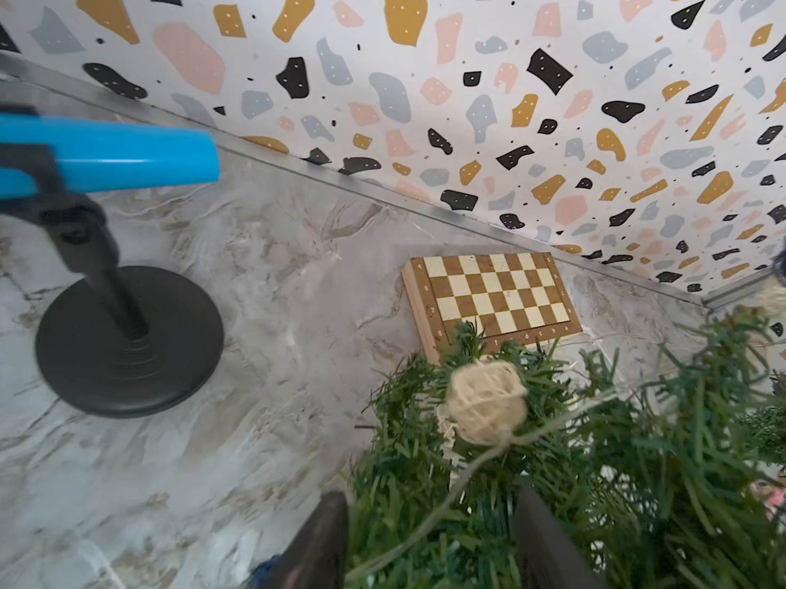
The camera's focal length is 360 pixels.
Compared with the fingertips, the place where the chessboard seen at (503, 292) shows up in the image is higher.
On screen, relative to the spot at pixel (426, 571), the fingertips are higher.
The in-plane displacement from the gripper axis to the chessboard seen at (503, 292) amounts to 87 millimeters to the right and 106 millimeters down.
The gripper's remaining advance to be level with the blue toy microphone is 167 millimeters.
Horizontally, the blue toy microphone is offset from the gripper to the left.
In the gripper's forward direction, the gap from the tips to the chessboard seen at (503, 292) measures 351 millimeters.
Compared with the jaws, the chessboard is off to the right.
